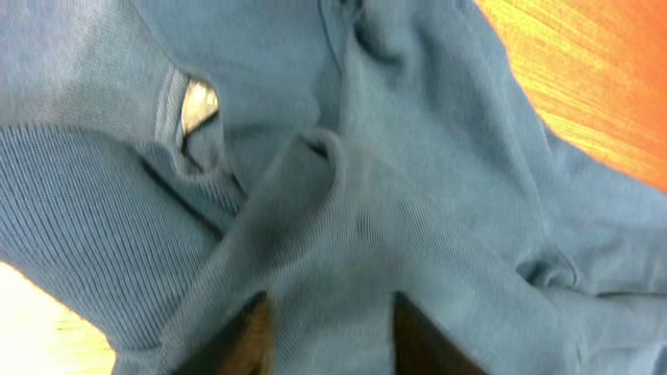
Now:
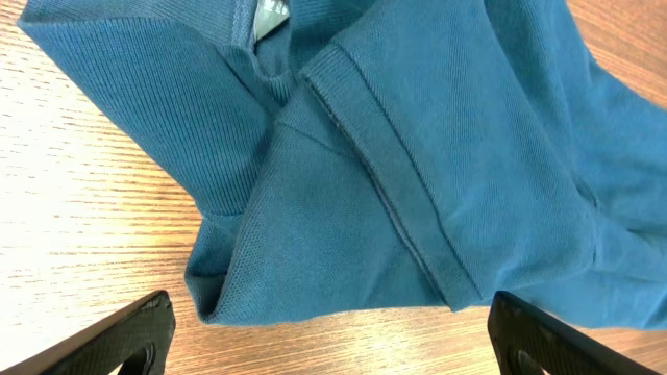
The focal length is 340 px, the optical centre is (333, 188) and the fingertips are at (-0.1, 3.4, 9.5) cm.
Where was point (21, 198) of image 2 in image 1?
out of view
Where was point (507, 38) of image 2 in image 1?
[463, 112]
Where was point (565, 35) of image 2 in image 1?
[519, 109]
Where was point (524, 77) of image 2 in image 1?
[485, 150]
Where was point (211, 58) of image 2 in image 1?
[116, 164]
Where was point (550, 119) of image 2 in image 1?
[516, 189]
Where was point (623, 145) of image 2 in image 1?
[590, 208]
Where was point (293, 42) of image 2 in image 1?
[227, 135]
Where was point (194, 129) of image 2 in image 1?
[90, 251]
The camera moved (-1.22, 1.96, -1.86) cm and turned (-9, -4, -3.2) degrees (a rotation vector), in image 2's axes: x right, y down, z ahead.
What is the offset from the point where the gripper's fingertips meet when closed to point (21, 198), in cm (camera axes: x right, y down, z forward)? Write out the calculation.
Same point in image 1: out of view, so can't triangulate
Estimated depth ≈ 12.2 cm
Right of the camera ≈ -11.4 cm
Down from the camera ≈ 0.4 cm
Offset = (right, down, depth) − fingertips = (-11.4, 0.4, 12.2) − (-0.1, 3.4, 9.5) = (-11.3, -3.0, 2.7) cm
Between the fingers? no
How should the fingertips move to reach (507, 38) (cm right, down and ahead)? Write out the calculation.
Same point in image 1: (463, 112)
Lens distortion: small, but there's too little parallax to triangulate reliably
Estimated depth ≈ 17.8 cm
Right of the camera ≈ 9.2 cm
Down from the camera ≈ -8.0 cm
Offset = (right, down, depth) − fingertips = (9.2, -8.0, 17.8) − (-0.1, 3.4, 9.5) = (9.3, -11.4, 8.3) cm
Between the fingers? no
